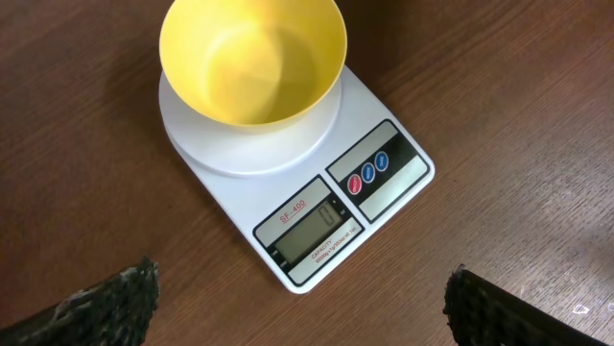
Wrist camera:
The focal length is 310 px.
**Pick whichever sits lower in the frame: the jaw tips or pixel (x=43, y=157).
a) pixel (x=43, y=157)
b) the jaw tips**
b

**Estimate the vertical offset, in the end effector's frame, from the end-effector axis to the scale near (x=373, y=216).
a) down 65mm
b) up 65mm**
a

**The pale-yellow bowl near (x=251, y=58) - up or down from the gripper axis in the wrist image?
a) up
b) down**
a

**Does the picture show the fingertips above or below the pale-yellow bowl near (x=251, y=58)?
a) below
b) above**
a

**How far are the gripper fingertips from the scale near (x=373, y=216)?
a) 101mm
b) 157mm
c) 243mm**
b

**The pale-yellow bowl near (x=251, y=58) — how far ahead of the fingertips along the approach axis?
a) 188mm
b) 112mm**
a

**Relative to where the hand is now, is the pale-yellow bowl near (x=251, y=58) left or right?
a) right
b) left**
b

